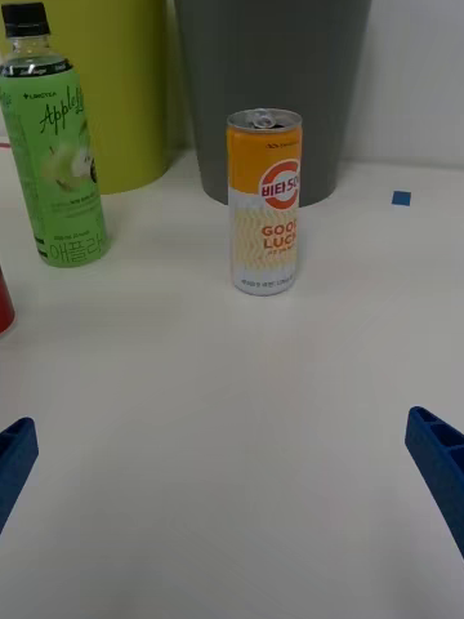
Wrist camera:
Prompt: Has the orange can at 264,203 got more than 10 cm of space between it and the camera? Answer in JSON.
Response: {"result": true}

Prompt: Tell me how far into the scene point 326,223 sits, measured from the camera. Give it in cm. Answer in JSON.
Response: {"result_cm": 50.5}

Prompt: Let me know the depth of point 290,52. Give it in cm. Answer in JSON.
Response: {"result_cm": 43.0}

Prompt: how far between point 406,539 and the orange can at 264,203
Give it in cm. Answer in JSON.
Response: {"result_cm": 22.2}

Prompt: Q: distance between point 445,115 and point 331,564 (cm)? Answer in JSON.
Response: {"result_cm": 53.7}

